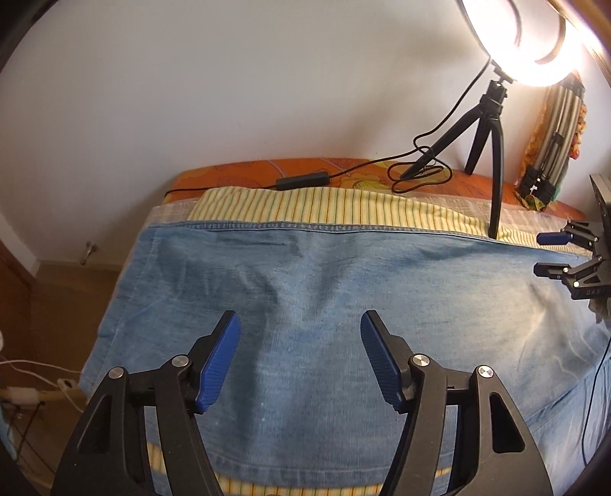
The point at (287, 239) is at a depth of 24cm.
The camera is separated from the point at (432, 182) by 31cm.
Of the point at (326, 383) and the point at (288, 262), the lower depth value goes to the point at (326, 383).
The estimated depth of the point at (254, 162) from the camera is 36cm.
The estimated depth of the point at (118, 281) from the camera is 23cm.
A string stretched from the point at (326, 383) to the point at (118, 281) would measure 27cm.
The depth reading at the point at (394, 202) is 28cm.
